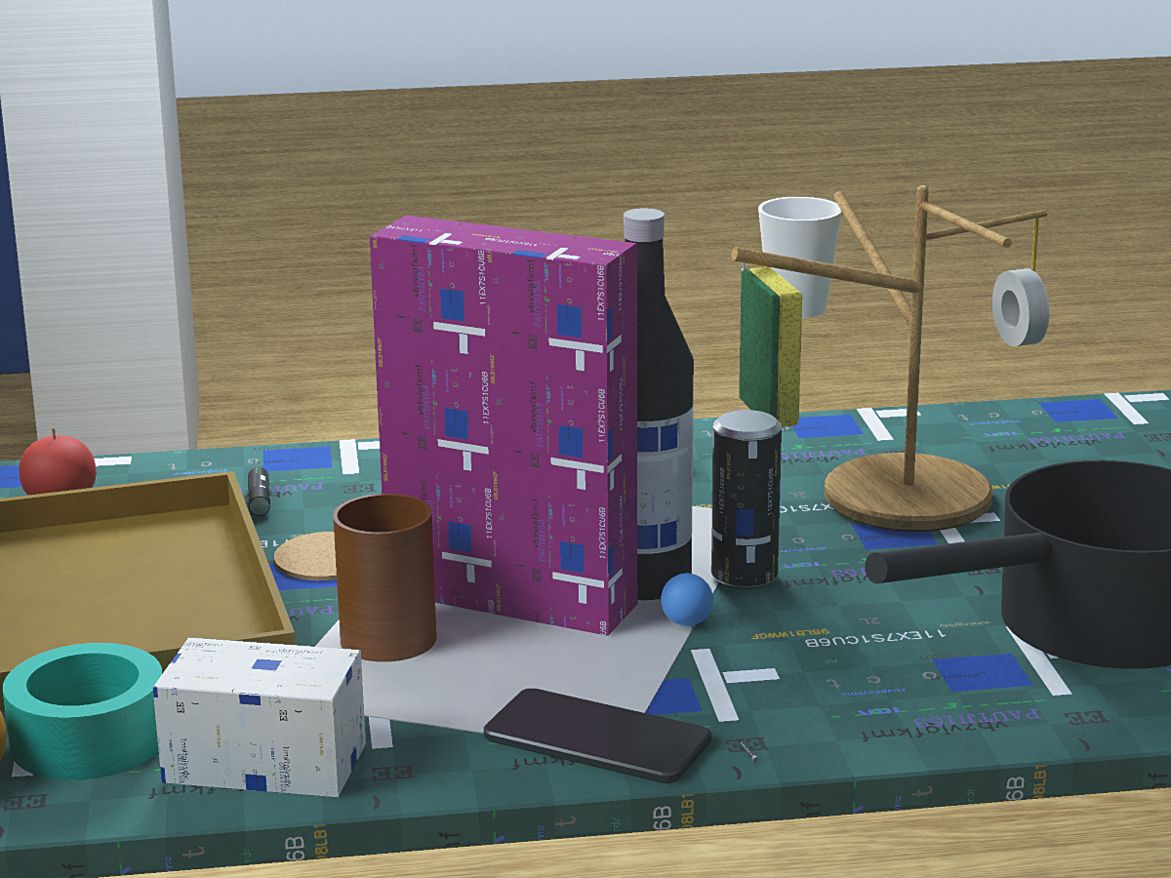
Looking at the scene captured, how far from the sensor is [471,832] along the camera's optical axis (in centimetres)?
149.3

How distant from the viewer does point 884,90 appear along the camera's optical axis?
6091mm

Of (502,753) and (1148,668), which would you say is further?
(1148,668)

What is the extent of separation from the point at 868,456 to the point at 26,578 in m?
0.725

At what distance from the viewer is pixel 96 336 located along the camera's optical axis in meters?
3.417

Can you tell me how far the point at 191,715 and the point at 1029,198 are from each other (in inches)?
154.16

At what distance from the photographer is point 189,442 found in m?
3.550

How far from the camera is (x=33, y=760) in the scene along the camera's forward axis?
1529 millimetres

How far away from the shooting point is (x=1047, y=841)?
104.97 inches

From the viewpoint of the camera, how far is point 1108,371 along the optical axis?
13.473ft

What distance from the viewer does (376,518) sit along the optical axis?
170.7 centimetres

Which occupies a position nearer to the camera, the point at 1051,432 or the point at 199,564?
the point at 199,564

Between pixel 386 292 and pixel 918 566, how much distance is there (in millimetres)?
441

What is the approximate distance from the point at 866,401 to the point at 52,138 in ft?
4.875

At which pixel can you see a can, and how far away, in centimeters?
(746,498), 174.9 centimeters

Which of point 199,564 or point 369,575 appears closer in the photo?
point 369,575

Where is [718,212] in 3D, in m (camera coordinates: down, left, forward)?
(-0.505, -0.297, 5.054)

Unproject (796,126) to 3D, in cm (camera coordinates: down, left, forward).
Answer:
(-79.2, -53.5, 574.6)
